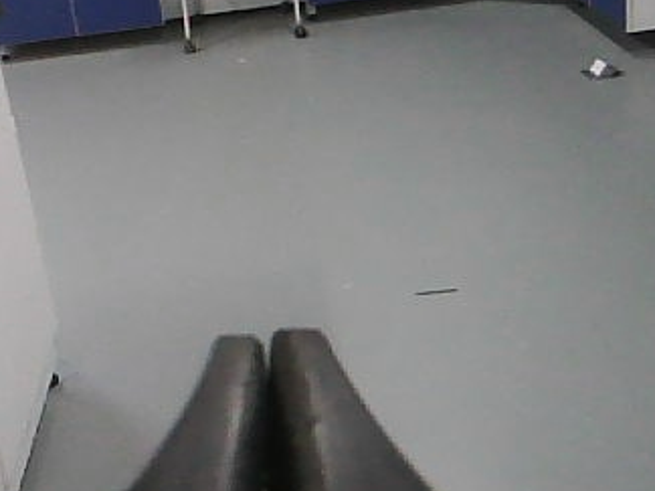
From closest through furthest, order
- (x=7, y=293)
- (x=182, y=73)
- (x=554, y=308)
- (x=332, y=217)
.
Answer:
(x=7, y=293) → (x=554, y=308) → (x=332, y=217) → (x=182, y=73)

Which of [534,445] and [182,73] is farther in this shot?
[182,73]

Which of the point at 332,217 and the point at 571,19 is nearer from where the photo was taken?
the point at 332,217

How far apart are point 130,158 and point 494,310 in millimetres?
1469

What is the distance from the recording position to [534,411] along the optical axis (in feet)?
6.00

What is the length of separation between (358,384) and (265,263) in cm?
56.4

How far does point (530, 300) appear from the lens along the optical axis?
7.069ft

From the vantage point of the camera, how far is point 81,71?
13.600 ft

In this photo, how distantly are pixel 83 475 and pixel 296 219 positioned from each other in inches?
40.60

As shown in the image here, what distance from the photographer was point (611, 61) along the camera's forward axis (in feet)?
11.46

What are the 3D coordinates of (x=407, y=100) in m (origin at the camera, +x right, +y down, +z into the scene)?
(0.271, -0.494, 3.376)

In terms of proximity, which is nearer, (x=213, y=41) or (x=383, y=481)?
(x=383, y=481)

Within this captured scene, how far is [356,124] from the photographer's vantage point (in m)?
3.20

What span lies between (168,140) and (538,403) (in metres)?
1.80

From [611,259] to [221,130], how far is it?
58.18 inches

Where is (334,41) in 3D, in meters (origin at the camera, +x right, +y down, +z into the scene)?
(0.031, -0.858, 4.142)

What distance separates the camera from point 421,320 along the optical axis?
212.9 centimetres

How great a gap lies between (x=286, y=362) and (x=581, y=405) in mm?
1797

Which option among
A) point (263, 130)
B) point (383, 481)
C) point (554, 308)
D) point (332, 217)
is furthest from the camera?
point (263, 130)

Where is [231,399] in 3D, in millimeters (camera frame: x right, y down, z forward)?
(-9, 15, 99)

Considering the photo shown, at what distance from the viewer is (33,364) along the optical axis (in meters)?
1.86

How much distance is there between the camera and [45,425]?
1.92 meters

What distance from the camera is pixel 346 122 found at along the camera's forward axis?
127.25 inches
